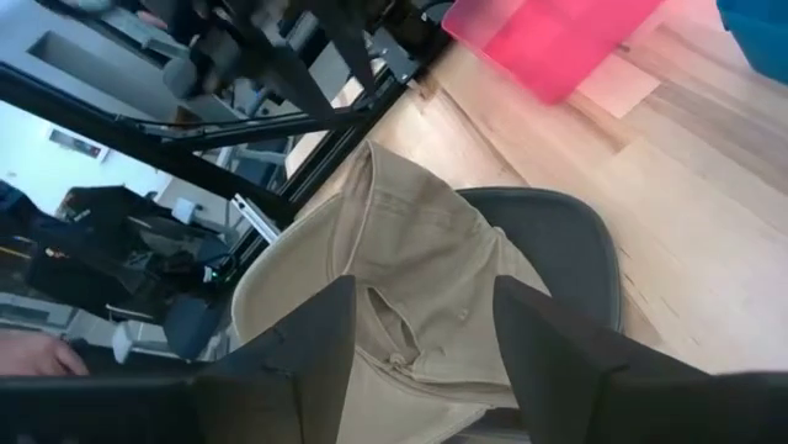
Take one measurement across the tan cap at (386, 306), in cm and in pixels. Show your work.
True size ≈ 16.7 cm
Edges: (294, 222), (497, 406)
Apparent size = √((497 − 294)² + (406 − 222)²) = 274 px
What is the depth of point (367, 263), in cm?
26.2
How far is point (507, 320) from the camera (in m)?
0.095
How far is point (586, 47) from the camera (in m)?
0.392
